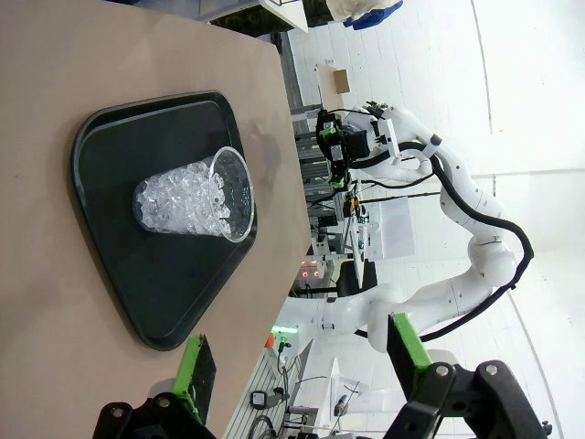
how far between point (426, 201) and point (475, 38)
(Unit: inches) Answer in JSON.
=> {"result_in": 89.2}
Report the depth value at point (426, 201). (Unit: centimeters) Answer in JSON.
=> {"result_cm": 417.7}
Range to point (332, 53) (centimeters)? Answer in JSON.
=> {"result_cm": 377.0}
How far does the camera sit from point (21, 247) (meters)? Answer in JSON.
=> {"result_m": 0.189}
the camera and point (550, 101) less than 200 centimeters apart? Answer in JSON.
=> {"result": false}
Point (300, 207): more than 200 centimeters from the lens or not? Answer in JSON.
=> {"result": false}
